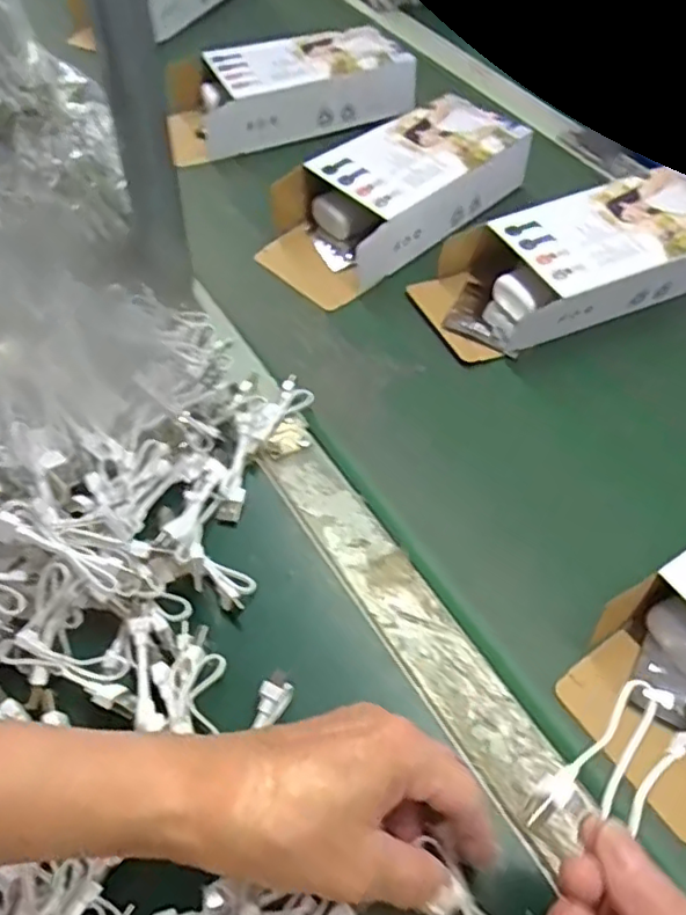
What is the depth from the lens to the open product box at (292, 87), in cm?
69.1
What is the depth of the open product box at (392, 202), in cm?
59.2
